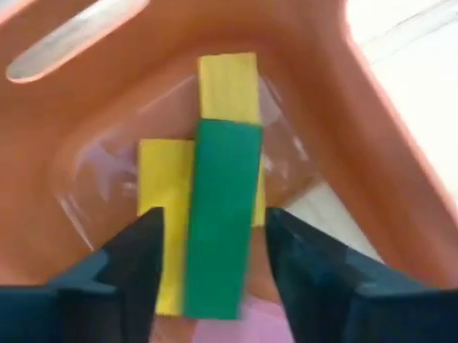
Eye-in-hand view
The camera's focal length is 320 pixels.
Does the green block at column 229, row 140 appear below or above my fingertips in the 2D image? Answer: above
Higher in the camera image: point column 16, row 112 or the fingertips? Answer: point column 16, row 112
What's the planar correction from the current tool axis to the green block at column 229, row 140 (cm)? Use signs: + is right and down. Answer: 0.4, -2.6
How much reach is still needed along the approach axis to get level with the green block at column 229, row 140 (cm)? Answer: 1.3
